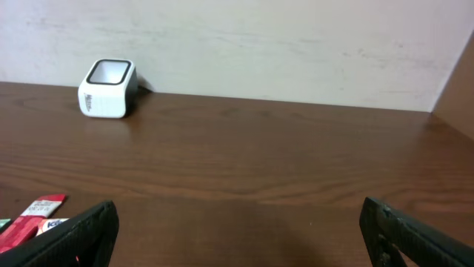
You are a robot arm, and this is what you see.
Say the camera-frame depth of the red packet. 24.7 cm
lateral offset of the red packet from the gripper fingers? 22.3 cm left
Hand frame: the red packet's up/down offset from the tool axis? 12.5 cm down
